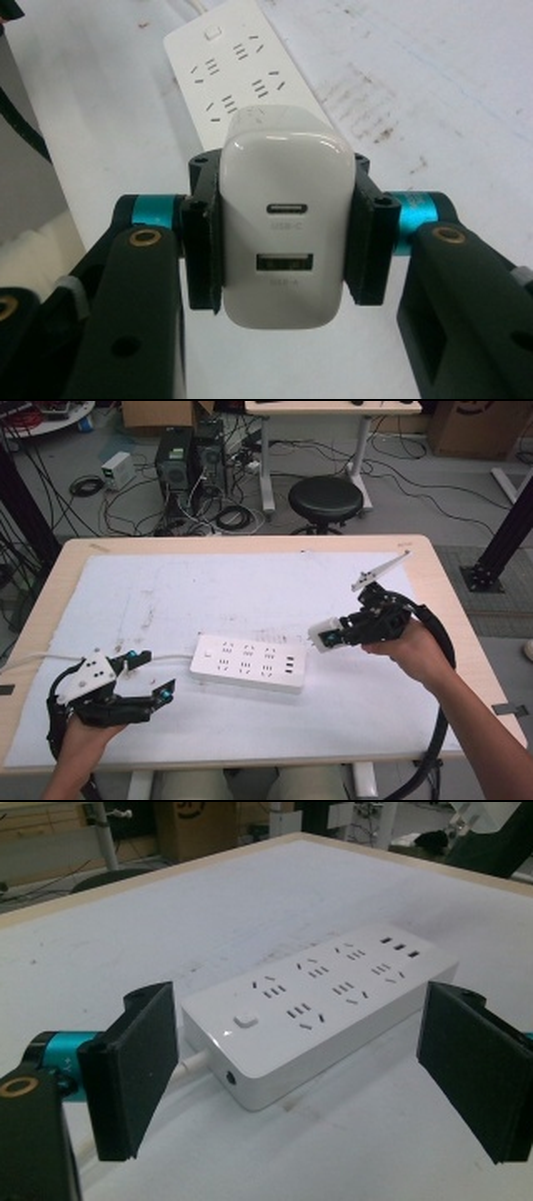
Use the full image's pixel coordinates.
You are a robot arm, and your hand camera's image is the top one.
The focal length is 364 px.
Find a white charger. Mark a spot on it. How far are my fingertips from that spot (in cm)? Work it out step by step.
Where the fingertips would meet: at (274, 220), depth ~ 11.2 cm
White charger: at (285, 225), depth ~ 9.0 cm
Forward = object depth - fingertip depth = 9.0 - 11.2 = -2.2 cm
Right of the fingertips ~ 0.1 cm
Down from the fingertips ~ 0.0 cm
Distance = sqrt(forward**2 + right**2 + down**2) = sqrt((-2.2)**2 + 0.1**2 + 0.0**2) = 2.2 cm
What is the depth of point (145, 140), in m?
0.319
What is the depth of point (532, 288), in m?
0.068
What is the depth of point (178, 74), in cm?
29.6
